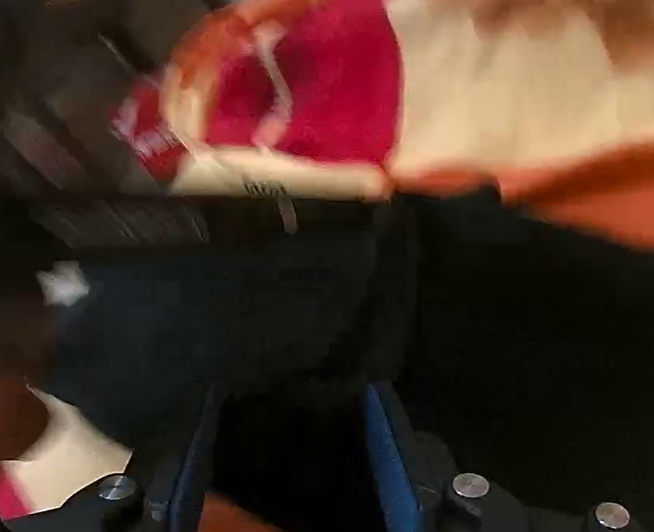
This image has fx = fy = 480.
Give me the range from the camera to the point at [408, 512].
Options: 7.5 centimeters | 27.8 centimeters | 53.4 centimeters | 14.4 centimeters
7.5 centimeters
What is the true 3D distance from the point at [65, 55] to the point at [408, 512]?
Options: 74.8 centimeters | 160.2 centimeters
160.2 centimeters
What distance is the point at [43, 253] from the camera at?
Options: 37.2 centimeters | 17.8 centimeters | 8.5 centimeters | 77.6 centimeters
8.5 centimeters
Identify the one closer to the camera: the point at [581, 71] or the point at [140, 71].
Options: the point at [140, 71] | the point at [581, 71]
the point at [581, 71]
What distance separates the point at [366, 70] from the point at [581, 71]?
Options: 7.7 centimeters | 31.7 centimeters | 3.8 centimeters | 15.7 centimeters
15.7 centimeters
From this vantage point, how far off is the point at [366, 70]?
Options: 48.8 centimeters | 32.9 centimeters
32.9 centimeters
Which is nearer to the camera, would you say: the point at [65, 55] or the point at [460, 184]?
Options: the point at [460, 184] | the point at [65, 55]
the point at [460, 184]
